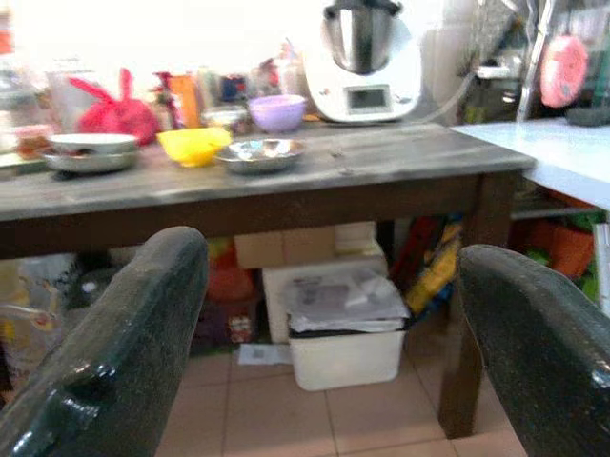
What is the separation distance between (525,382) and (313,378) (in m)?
1.084

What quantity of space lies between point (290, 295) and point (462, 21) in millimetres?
999

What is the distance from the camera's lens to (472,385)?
86.6 centimetres

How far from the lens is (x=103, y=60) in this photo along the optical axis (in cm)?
109.6

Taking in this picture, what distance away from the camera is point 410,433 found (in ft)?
3.145

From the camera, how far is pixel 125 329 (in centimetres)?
6.1

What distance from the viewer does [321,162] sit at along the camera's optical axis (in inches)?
26.64

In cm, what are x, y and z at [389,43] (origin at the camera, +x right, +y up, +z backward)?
(20.9, 47.9, -100.5)

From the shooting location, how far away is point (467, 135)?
2.618 feet

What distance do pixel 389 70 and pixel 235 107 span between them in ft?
1.327

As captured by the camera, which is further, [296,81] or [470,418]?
[296,81]

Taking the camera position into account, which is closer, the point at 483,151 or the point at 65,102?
the point at 483,151

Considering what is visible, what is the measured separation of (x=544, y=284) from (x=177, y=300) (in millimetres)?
71

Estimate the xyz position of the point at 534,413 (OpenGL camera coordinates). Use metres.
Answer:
(0.042, -0.035, -0.071)

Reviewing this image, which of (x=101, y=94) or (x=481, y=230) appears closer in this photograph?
(x=481, y=230)

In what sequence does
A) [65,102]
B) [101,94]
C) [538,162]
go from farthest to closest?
[65,102]
[101,94]
[538,162]

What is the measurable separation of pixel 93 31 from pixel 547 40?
1.165 m

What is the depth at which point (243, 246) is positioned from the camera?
3.736 feet

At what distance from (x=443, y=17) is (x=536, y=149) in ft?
2.381

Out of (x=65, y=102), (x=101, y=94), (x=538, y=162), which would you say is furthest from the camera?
(x=65, y=102)

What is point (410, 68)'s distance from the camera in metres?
0.984

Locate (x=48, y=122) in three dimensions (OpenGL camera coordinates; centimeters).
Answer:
(-69.7, 27.7, -102.0)

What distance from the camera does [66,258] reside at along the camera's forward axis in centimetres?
119.1
